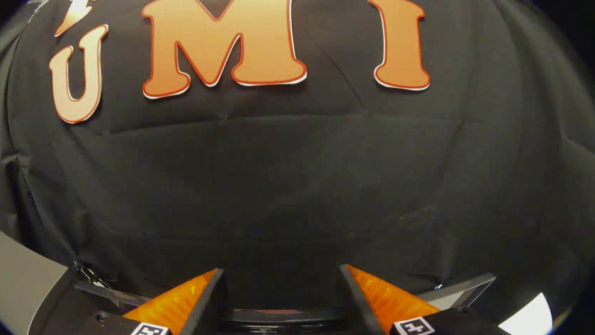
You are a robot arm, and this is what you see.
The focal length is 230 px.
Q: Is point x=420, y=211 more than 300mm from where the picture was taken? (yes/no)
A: yes
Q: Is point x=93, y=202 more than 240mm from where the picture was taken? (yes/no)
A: yes
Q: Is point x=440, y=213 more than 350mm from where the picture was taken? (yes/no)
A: yes
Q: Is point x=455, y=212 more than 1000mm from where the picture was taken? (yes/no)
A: no
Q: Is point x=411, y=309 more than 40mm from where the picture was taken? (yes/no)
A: yes
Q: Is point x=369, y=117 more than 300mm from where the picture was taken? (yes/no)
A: yes
